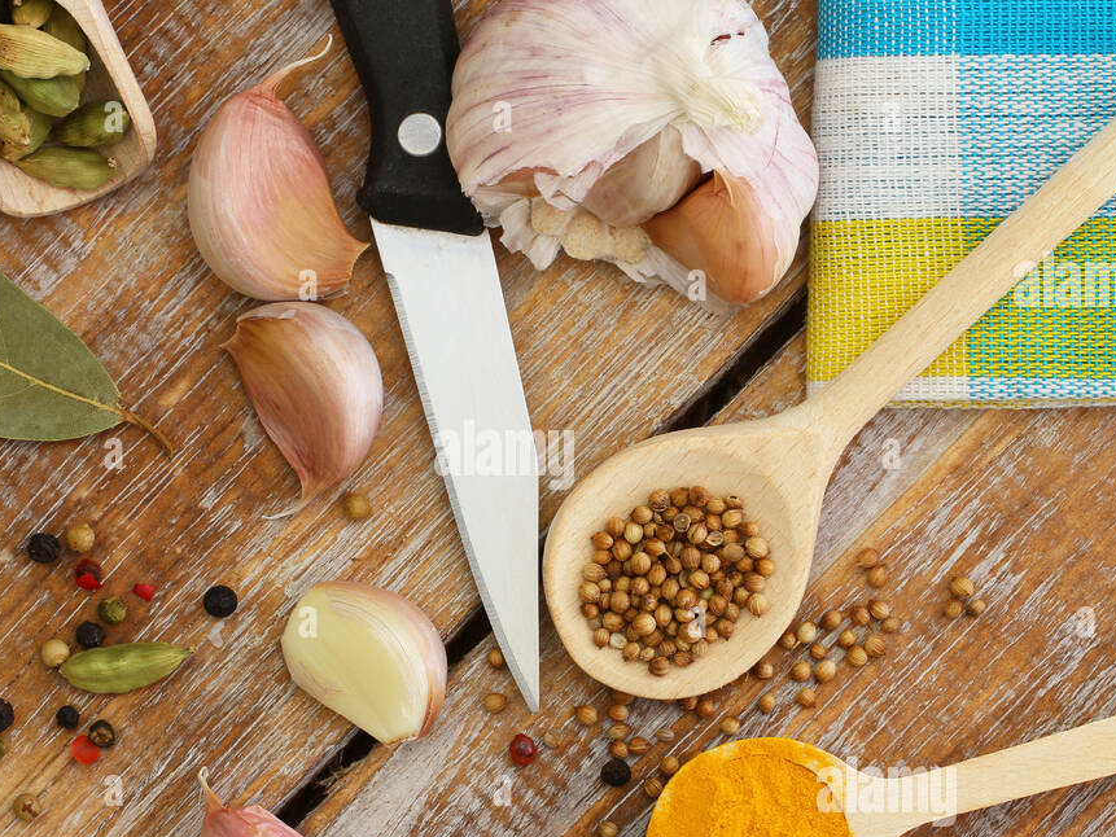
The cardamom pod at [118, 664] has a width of 0.006 m.
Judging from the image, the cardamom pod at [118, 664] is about 0.017 m long.
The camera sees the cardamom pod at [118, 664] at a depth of 0.220 m.
